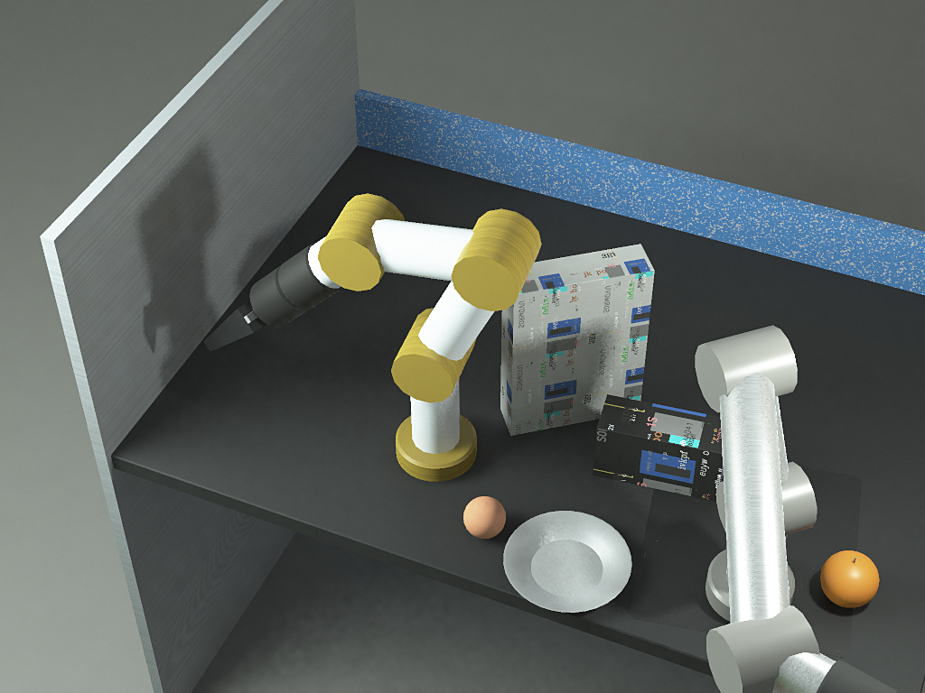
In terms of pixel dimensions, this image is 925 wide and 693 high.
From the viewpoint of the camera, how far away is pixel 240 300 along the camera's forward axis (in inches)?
97.26

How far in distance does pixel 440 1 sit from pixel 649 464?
8.096 ft

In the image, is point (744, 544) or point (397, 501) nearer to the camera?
point (744, 544)

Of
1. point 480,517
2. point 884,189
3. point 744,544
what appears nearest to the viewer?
point 744,544

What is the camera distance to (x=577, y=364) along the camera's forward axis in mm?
2192

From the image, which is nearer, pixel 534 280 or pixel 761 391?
pixel 761 391

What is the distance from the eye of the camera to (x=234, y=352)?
2.39 metres

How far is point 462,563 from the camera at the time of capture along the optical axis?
209.7 cm

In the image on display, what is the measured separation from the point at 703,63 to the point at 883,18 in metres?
0.55

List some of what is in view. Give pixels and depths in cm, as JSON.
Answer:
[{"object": "ball", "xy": [484, 517], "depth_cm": 208.8}]

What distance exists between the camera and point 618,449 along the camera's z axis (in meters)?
2.15

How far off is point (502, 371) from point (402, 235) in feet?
1.09

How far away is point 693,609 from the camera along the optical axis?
2041 mm

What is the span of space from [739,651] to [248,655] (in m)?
1.36

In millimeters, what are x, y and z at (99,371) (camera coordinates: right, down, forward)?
(-491, 34, 2143)

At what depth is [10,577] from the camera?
2929 millimetres

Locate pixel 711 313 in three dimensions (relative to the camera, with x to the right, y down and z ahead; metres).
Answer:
(0.384, -0.051, 2.443)

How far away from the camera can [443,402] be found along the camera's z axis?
212.2cm
